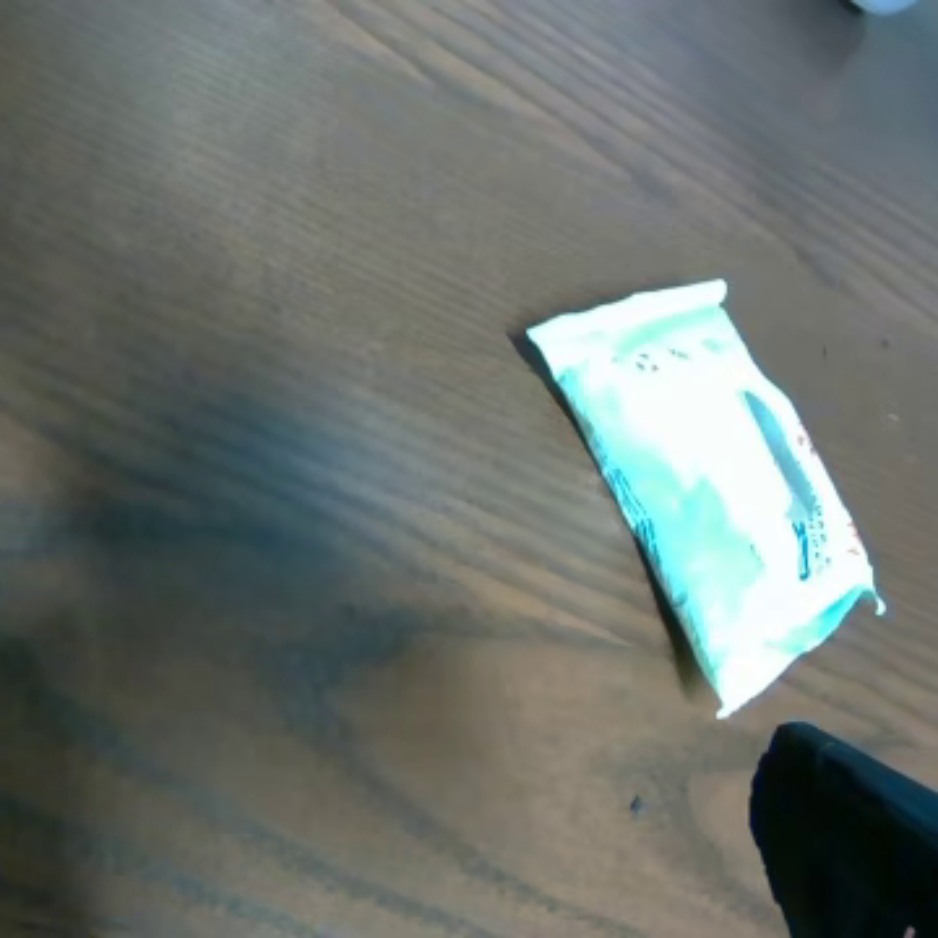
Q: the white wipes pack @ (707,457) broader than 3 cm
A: Yes
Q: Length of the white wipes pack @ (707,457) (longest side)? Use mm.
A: Approx. 119 mm
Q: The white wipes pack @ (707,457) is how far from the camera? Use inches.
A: Approx. 9.7 in
